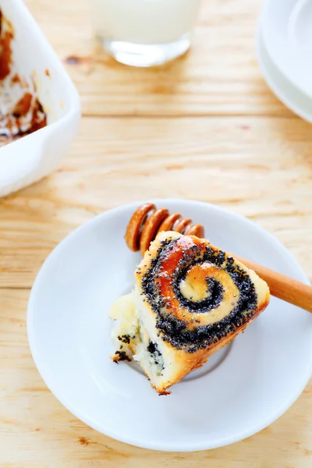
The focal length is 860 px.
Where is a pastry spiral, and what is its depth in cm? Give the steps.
Pixel: (185, 306)
Endpoints: (119, 359), (232, 257)
Apparent size = √((232 − 119)² + (359 − 257)²) = 152 px
True size ≈ 7.6 cm
Depth = focal length × true size / apparent size = 860 × 7.6 / 152 = 43.0 cm
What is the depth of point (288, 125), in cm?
56.4
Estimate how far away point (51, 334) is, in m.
0.45
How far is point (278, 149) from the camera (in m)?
0.55
